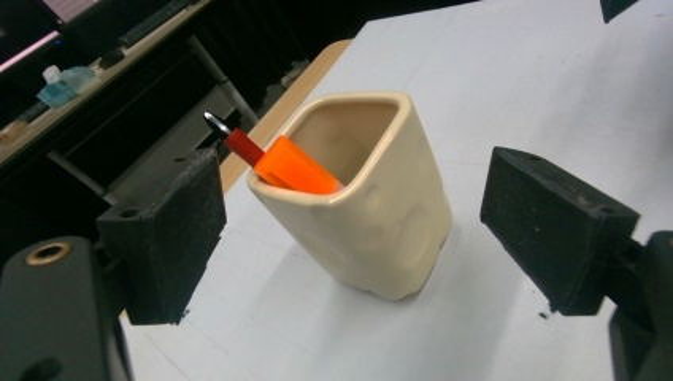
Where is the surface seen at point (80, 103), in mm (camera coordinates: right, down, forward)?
(-669, -226, 894)

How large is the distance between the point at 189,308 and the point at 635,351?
12.24 inches

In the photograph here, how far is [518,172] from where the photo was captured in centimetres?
8.9

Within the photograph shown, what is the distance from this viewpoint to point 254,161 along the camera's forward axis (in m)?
0.184

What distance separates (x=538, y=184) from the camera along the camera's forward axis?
3.21 inches

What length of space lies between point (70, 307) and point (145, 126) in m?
1.679

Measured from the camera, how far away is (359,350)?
0.692 feet

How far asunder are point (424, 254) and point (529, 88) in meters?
0.200

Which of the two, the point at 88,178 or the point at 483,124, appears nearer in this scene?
the point at 483,124

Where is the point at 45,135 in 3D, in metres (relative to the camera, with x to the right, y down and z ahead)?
(-0.707, -0.133, 0.831)

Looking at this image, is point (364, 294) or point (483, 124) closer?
point (364, 294)

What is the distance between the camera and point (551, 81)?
293 millimetres

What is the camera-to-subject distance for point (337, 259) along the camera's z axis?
0.660ft

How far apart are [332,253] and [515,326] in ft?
0.346

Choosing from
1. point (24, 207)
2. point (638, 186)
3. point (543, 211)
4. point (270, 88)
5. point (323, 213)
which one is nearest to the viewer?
point (543, 211)

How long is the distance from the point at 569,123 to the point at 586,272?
233mm

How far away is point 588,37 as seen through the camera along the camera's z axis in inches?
12.17

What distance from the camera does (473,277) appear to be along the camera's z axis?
211 mm

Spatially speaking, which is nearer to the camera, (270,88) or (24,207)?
(24,207)

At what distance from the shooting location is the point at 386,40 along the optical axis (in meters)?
0.484

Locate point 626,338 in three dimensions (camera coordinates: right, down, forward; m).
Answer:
(0.053, 0.027, 0.062)

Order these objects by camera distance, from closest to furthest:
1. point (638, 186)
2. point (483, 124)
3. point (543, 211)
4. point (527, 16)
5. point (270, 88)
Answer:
1. point (543, 211)
2. point (638, 186)
3. point (483, 124)
4. point (527, 16)
5. point (270, 88)

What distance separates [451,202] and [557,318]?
0.332 ft
